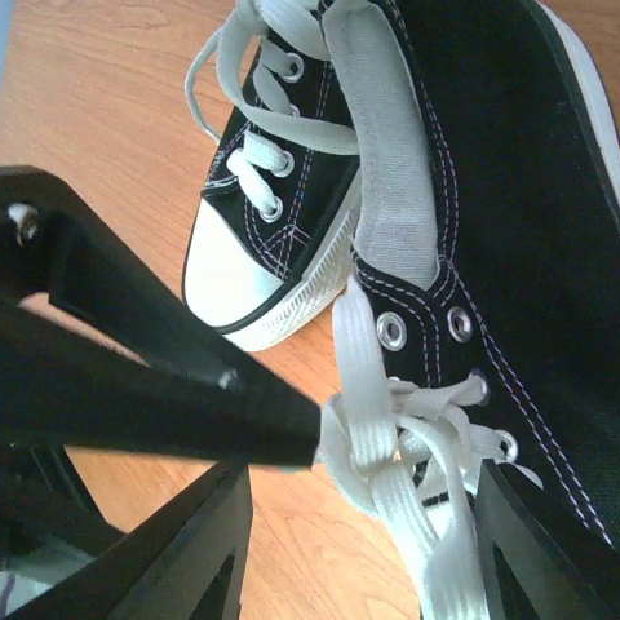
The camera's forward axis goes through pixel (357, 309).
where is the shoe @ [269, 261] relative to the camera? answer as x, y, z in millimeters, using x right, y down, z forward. (-33, -18, 189)
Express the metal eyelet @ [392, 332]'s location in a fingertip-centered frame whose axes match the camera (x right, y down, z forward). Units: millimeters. (8, -28, 30)
